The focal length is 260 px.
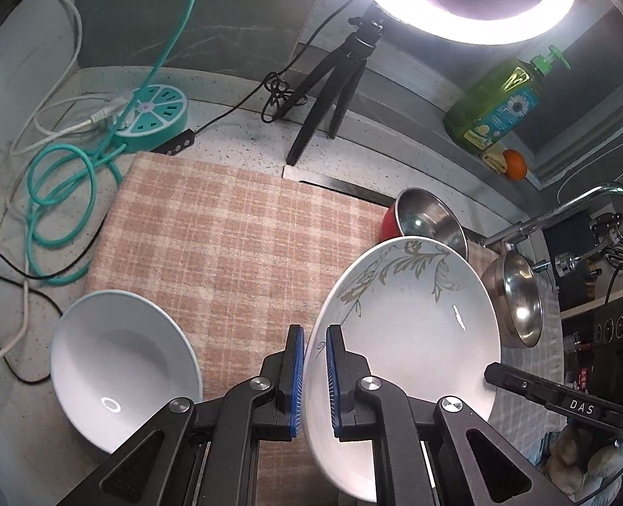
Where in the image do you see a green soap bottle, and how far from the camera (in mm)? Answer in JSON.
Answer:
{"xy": [496, 104], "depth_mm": 291}

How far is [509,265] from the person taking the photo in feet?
1.033

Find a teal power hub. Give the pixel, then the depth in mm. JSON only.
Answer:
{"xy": [158, 113], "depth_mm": 260}

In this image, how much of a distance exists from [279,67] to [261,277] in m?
0.286

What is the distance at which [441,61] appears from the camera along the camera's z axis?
1.164 feet

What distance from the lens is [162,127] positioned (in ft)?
0.832

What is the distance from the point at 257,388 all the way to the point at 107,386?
150mm

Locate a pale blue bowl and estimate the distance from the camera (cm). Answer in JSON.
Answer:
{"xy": [119, 365], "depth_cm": 14.6}

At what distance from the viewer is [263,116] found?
0.323 m

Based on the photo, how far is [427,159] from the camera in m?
0.421

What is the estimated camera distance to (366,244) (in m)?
0.291

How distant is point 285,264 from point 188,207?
108mm

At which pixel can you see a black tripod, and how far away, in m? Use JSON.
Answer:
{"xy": [333, 96], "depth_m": 0.261}

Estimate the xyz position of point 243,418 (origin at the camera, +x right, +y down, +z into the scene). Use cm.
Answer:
(-1.9, 4.5, 6.0)

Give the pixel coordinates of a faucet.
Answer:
(578, 207)

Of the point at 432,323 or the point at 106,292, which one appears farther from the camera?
the point at 432,323

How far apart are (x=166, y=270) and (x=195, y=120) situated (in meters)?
0.232

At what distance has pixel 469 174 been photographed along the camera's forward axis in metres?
0.445

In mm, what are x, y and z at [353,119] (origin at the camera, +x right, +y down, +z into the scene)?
(63, -204, 363)

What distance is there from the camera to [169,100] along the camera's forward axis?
0.273 meters

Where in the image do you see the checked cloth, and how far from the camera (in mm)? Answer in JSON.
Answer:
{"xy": [244, 254], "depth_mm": 233}

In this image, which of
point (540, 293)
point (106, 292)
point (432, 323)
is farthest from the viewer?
point (540, 293)
